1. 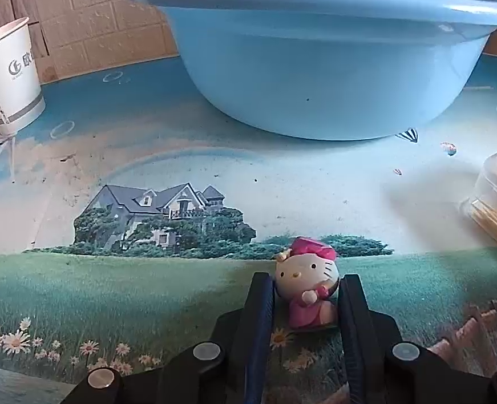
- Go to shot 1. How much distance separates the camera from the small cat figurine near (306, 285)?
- 11.2 centimetres
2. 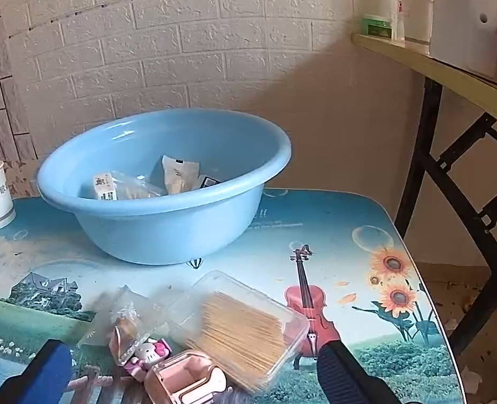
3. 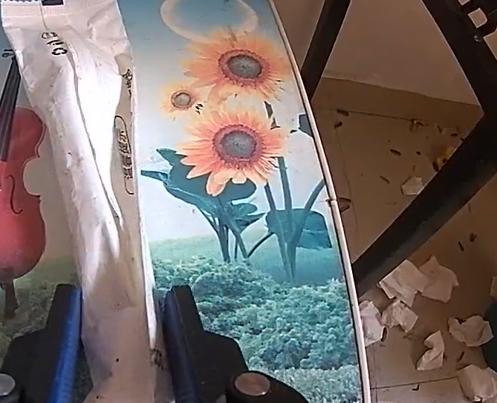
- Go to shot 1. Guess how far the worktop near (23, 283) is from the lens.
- 14.6 centimetres
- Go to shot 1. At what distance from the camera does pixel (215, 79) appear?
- 17.6 centimetres
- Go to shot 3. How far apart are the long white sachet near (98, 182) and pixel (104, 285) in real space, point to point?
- 3.1 centimetres
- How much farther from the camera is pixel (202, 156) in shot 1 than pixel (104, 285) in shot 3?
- 8.2 centimetres
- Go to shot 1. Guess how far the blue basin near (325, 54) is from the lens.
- 13.0 centimetres
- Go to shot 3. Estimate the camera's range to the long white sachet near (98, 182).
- 12.5 centimetres
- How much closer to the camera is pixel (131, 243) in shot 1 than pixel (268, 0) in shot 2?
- 47.0 centimetres
